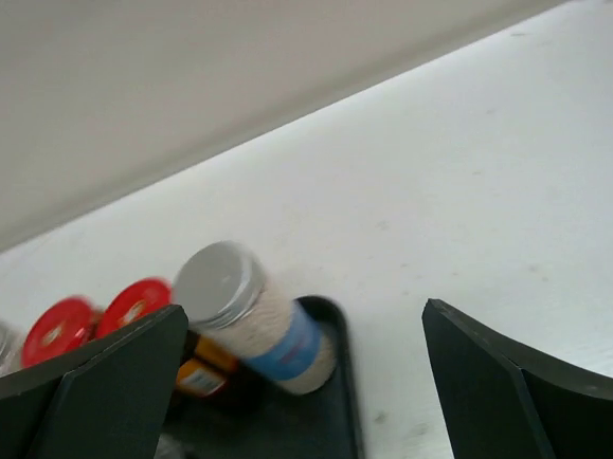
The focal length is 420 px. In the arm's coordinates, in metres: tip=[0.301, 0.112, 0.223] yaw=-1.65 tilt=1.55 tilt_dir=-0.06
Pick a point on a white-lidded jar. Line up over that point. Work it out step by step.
White-lidded jar: pixel (234, 304)
Going straight down, the gripper lands at: (428, 447)
Gap right in the image ≈ -0.072 m
Gap up in the image ≈ 0.053 m
Image right, in the arm's axes = (cos(yaw), sin(yaw)) = (cos(-1.65), sin(-1.65)) = (-0.079, -0.997)
Image up, in the arm's axes = (-sin(yaw), cos(yaw)) = (0.997, -0.079)
Move = gap right × image right + gap up × image up = -0.072 × (-0.079, -0.997) + 0.053 × (0.997, -0.079) = (0.059, 0.068) m
Target = tip + move = (0.301, 0.112) + (0.059, 0.068) = (0.360, 0.180) m
Length of the move = √(0.059² + 0.068²) = 0.090 m
Lined up before the move (within 0.02 m)? 0.090 ≥ 0.02, so no
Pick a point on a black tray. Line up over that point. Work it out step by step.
Black tray: pixel (305, 438)
Going straight down, the gripper lands at: (428, 447)
Gap right in the image ≈ -0.096 m
Gap up in the image ≈ 0.016 m
Image right, in the arm's axes = (cos(yaw), sin(yaw)) = (cos(-1.65), sin(-1.65)) = (-0.079, -0.997)
Image up, in the arm's axes = (-sin(yaw), cos(yaw)) = (0.997, -0.079)
Move = gap right × image right + gap up × image up = -0.096 × (-0.079, -0.997) + 0.016 × (0.997, -0.079) = (0.024, 0.094) m
Target = tip + move = (0.301, 0.112) + (0.024, 0.094) = (0.325, 0.206) m
Length of the move = √(0.024² + 0.094²) = 0.097 m
Lined up before the move (within 0.02 m)? 0.097 ≥ 0.02, so no
